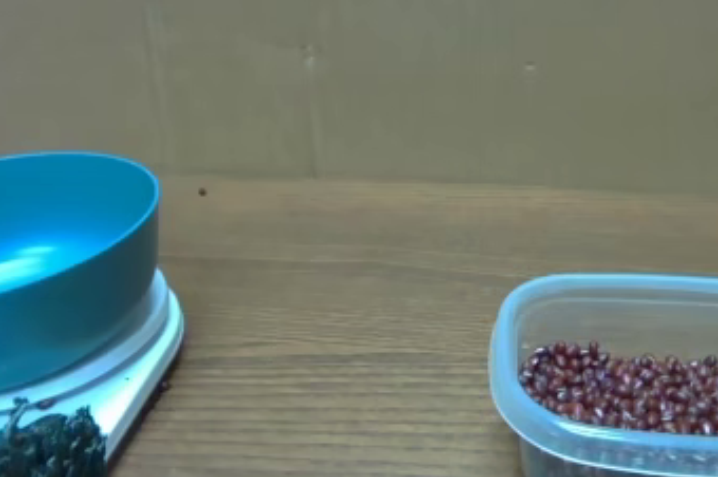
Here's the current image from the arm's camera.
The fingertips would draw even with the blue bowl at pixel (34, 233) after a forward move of 11.6 in.
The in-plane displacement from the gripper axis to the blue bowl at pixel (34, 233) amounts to 9.8 in left and 4.7 in down.
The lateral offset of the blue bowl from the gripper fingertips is 9.8 in left.
